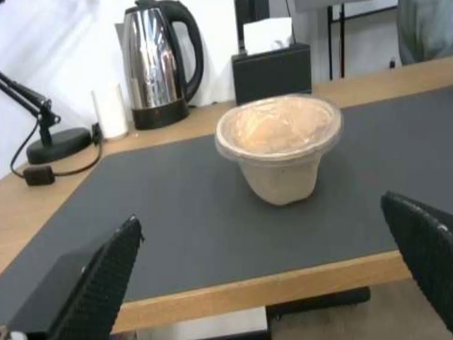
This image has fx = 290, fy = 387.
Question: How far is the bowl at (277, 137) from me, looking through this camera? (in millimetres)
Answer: 413

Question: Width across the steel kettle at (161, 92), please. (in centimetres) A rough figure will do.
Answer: 19

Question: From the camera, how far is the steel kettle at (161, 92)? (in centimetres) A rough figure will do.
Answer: 72

